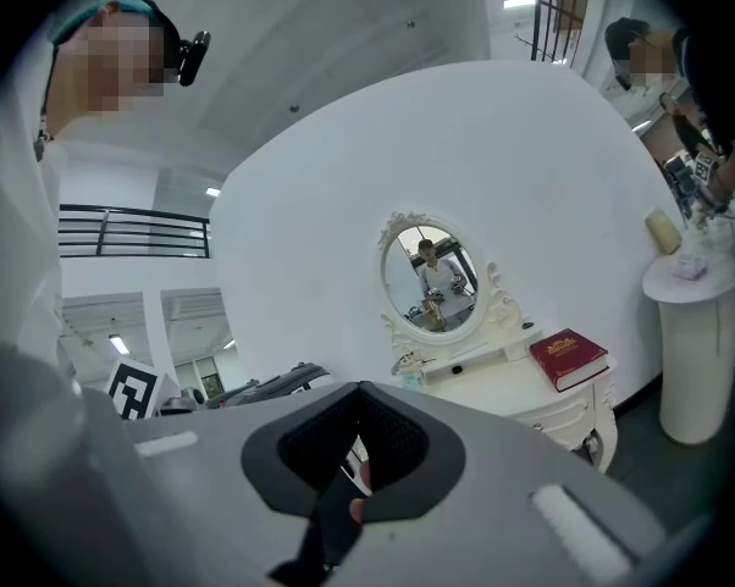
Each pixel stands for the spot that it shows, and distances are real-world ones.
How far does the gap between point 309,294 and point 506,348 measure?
1.18m

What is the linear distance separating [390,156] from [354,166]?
0.772 ft

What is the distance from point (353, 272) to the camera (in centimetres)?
108.0

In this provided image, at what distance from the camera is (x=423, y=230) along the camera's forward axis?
893mm

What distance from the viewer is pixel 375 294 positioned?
1.03m

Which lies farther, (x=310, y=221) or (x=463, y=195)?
(x=310, y=221)

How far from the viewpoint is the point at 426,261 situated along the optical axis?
91.0 cm

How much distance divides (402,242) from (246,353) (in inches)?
77.43

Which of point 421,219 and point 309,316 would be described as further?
point 309,316

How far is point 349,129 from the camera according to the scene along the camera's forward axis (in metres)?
1.03

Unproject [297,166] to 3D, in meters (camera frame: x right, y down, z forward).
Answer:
(-0.558, -1.028, 1.264)

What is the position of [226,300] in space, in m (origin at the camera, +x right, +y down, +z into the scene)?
(-1.714, 0.086, 1.914)

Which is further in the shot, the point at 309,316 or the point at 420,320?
the point at 309,316

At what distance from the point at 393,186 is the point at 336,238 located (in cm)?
46.0

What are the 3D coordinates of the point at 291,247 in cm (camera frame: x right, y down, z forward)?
(-57.7, -35.4, 131.7)

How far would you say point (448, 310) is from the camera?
865mm

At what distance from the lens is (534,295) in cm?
66.3

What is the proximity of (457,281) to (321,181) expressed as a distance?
1089mm

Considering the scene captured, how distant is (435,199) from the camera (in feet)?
2.76

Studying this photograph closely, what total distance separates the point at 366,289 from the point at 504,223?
0.78 meters

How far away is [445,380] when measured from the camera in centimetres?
82.1
